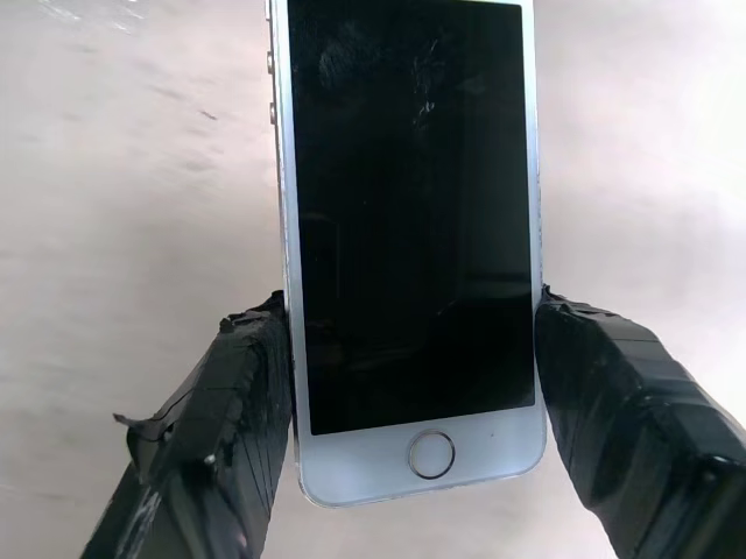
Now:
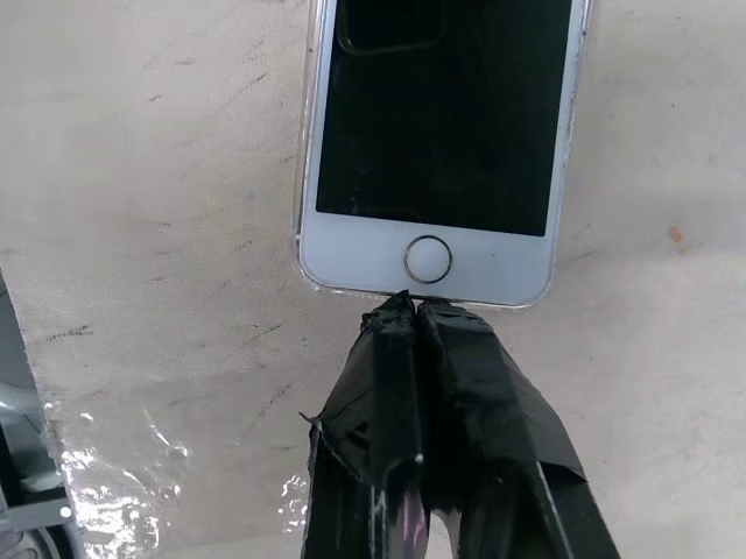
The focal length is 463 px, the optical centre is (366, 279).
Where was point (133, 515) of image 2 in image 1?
out of view
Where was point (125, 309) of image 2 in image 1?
out of view
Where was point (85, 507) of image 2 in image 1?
out of view
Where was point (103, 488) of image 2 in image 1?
out of view
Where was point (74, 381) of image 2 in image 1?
out of view
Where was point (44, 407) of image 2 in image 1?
out of view
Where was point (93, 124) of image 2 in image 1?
out of view
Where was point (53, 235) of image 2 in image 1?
out of view
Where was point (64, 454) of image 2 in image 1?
out of view
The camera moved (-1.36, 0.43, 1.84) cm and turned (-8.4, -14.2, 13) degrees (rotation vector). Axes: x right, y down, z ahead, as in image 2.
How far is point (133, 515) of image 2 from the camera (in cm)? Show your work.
Same point in image 1: out of view, so can't triangulate
Depth ~ 12.6 cm
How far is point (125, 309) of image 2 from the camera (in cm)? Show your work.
Same point in image 1: out of view, so can't triangulate
Depth ~ 11.8 cm
